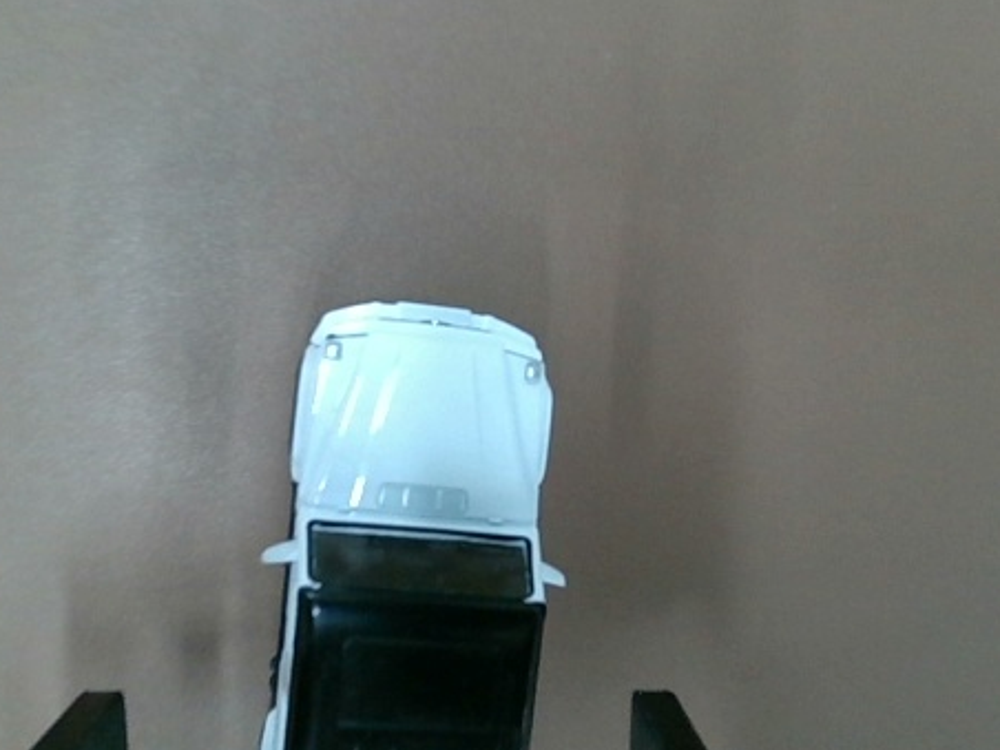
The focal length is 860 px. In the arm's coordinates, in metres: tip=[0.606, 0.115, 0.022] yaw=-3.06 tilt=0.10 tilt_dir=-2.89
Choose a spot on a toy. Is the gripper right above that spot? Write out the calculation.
Toy: pixel (417, 598)
Going straight down, the gripper lands at: (380, 709)
Error right in the picture ≈ 0.005 m
Error up in the picture ≈ 0.029 m
Picture right, in the arm's axes = (cos(yaw), sin(yaw)) = (cos(-3.06), sin(-3.06)) = (-0.997, -0.082)
Picture up, in the arm's axes = (-sin(yaw), cos(yaw)) = (0.082, -0.997)
Move = error right * picture right + error up * picture up = 0.005 * (-0.997, -0.082) + 0.029 * (0.082, -0.997) = (-0.003, -0.029) m
Target = tip + move = (0.606, 0.115) + (-0.003, -0.029) = (0.603, 0.086) m
Length of the move = sqrt((-0.003)^2 + (-0.029)^2) = 0.029 m
Lined up (within 0.02 m)? 0.029 >= 0.02, so no
